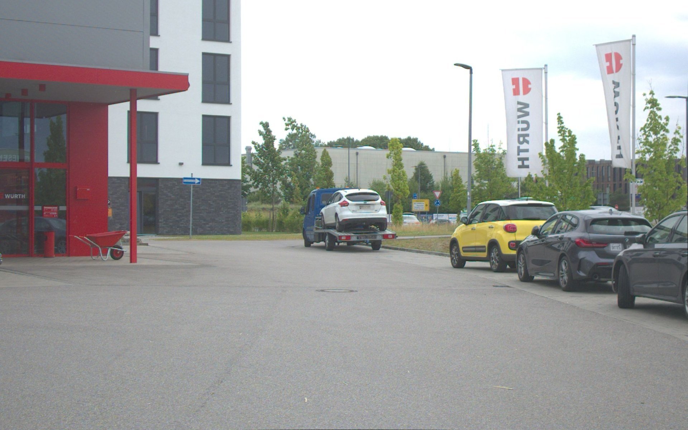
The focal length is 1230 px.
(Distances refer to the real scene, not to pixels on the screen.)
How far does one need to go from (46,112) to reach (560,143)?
17.0 m

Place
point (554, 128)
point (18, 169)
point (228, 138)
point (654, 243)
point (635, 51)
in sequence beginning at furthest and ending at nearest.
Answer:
1. point (228, 138)
2. point (554, 128)
3. point (635, 51)
4. point (18, 169)
5. point (654, 243)

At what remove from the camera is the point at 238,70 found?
209 feet

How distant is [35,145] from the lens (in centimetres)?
3513

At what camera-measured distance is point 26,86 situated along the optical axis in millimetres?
28388

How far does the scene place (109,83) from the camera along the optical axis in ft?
89.8

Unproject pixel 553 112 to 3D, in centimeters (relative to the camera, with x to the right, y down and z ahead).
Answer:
(765, -351, 4426)

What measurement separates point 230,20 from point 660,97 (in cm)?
3353

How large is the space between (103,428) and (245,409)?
123 centimetres

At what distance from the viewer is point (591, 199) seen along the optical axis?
39.7 meters

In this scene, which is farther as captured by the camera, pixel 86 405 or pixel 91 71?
pixel 91 71

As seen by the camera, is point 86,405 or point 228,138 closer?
point 86,405

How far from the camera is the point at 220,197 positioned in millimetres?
63103

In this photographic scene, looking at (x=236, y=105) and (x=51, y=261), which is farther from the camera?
(x=236, y=105)

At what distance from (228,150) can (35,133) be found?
28538 mm

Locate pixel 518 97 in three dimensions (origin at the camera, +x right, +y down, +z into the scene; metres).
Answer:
(6.40, -4.07, 44.50)

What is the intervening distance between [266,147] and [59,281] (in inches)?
2045

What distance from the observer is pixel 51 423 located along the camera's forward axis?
8289mm

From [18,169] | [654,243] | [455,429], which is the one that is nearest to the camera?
[455,429]

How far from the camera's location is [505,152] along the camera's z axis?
154ft

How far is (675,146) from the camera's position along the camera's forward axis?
33974 mm

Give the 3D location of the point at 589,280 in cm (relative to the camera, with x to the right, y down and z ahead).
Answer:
(430, 120, 2135)

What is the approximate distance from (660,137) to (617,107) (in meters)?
4.51
